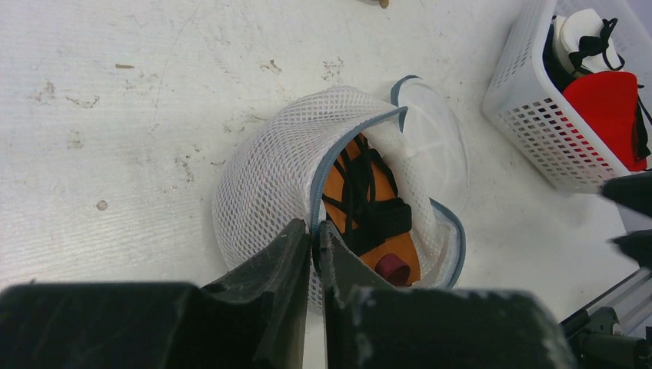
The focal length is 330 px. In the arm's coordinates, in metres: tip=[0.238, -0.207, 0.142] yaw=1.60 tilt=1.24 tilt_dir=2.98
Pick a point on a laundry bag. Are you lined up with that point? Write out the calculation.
Laundry bag: at (270, 186)
Spot straight below the gripper: (238, 254)
Gap right in the image ≈ -0.013 m, ignoring height (the point only appears right of the landing spot because of the viewpoint)
Gap up in the image ≈ 0.022 m
Image right, in the arm's axes = (cos(yaw), sin(yaw)) = (cos(1.60), sin(1.60)) = (-0.029, 1.000)
Image up, in the arm's axes = (-sin(yaw), cos(yaw)) = (-1.000, -0.029)
Move = gap right × image right + gap up × image up = -0.013 × (-0.029, 1.000) + 0.022 × (-1.000, -0.029) = (-0.022, -0.014) m
Target = tip + move = (0.238, -0.207) + (-0.022, -0.014) = (0.216, -0.221) m
Length of the move = √((-0.022)² + (-0.014)²) = 0.026 m
Lined up (within 0.02 m)? 0.026 ≥ 0.02, so no
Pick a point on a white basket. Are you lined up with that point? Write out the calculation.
White basket: at (526, 108)
Spot straight below the gripper: (238, 254)
Gap right in the image ≈ 0.309 m
Gap up in the image ≈ 0.183 m
Image right, in the arm's axes = (cos(yaw), sin(yaw)) = (cos(1.60), sin(1.60)) = (-0.029, 1.000)
Image up, in the arm's axes = (-sin(yaw), cos(yaw)) = (-1.000, -0.029)
Move = gap right × image right + gap up × image up = 0.309 × (-0.029, 1.000) + 0.183 × (-1.000, -0.029) = (-0.192, 0.304) m
Target = tip + move = (0.238, -0.207) + (-0.192, 0.304) = (0.046, 0.097) m
Length of the move = √((-0.192)² + 0.304²) = 0.360 m
Lined up (within 0.02 m)? 0.360 ≥ 0.02, so no
